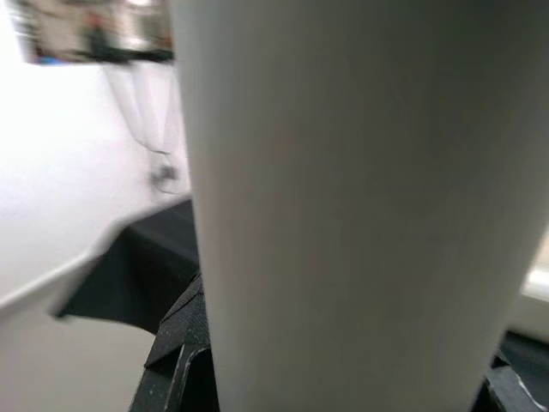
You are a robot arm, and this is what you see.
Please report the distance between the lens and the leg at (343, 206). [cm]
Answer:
It's 4.9cm away.
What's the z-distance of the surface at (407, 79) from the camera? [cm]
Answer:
The camera is 4.2cm from the surface at (407, 79).
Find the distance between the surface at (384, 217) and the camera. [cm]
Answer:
Looks like 4.9cm.
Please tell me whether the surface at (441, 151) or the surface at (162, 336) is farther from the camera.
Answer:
It would be the surface at (162, 336).
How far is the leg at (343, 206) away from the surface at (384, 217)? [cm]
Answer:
I get 0.6cm.
